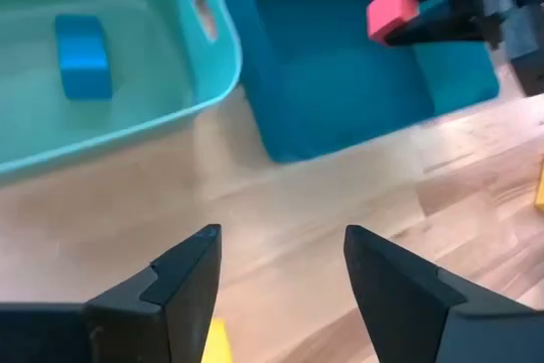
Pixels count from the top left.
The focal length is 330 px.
- Quick check: is the teal bin at pixel (9, 122) to the left of the end effector? Return JSON.
- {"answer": true}
- Should the gripper translate right or left in the image frame to increase separation from the blue block at pixel (86, 72)? Return JSON.
- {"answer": "right"}
